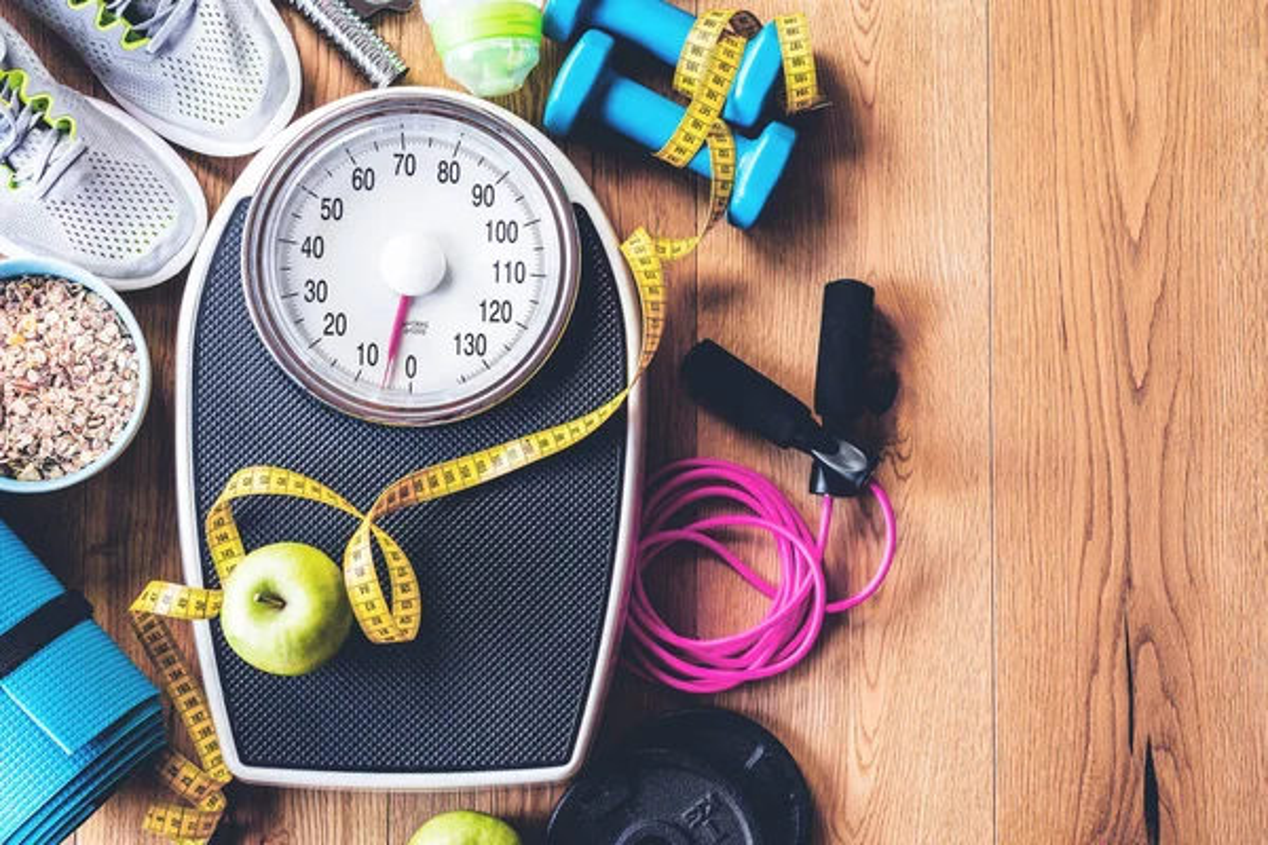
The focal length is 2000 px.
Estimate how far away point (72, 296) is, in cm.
126.0
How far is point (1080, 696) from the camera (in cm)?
133.8
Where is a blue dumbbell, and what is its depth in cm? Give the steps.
Location: (660, 123)
Edge pixels: (561, 72), (778, 182)
Size in the image = √((778 − 561)² + (182 − 72)²) = 243 px
Actual size ≈ 15.7 cm
Depth = focal length × actual size / size in the image = 2000 × 15.7 / 243 = 129.2 cm
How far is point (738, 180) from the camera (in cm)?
129.3
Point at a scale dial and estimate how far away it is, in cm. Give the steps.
Location: (413, 258)
Edge pixels: (244, 275), (577, 241)
Size in the image = √((577 − 244)² + (275 − 241)²) = 335 px
Actual size ≈ 20.7 cm
Depth = focal length × actual size / size in the image = 2000 × 20.7 / 335 = 123.6 cm
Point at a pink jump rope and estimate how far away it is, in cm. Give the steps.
Location: (766, 505)
Edge pixels: (690, 691), (854, 282)
Size in the image = √((854 − 690)² + (691 − 282)²) = 441 px
Actual size ≈ 28.6 cm
Depth = focal length × actual size / size in the image = 2000 × 28.6 / 441 = 129.7 cm
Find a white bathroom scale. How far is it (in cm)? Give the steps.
Location: (404, 412)
Edge pixels: (398, 89), (442, 786)
Size in the image = √((442 − 398)² + (786 − 89)²) = 698 px
Actual size ≈ 43.3 cm
Depth = focal length × actual size / size in the image = 2000 × 43.3 / 698 = 124.1 cm
